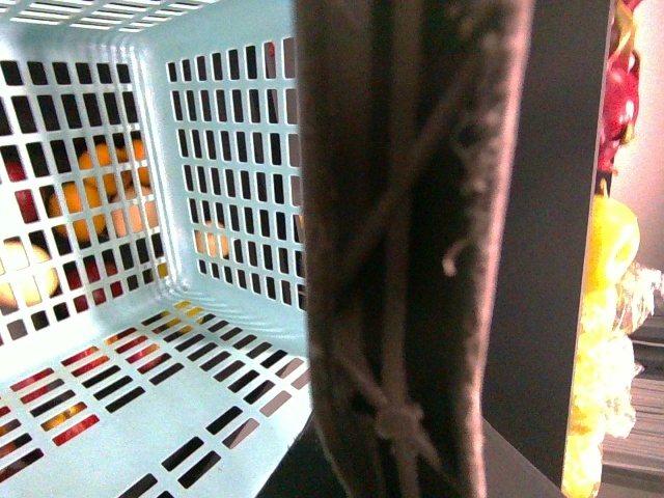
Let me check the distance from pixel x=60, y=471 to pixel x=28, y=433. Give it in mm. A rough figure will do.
41 millimetres
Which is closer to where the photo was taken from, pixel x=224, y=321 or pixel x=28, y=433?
pixel x=28, y=433
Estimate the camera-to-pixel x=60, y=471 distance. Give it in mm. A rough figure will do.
219 millimetres
